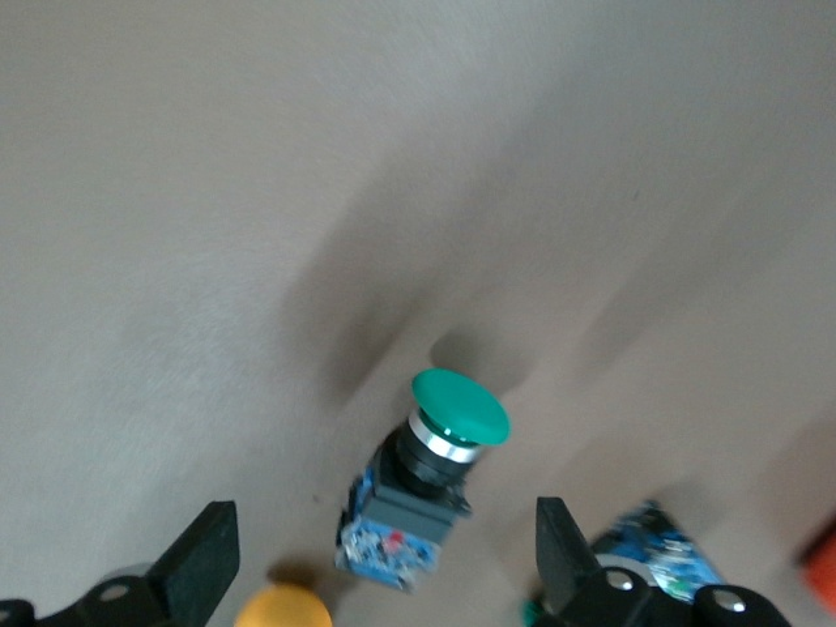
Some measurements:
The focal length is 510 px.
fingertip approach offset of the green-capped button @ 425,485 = 1.7 centimetres
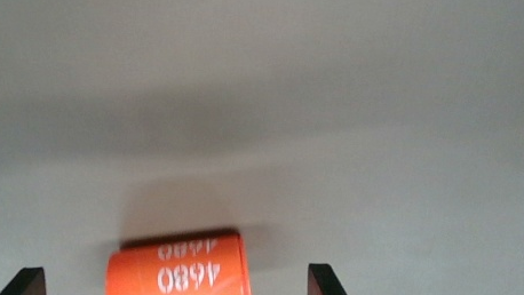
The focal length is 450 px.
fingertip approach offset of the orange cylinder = 7.4 centimetres
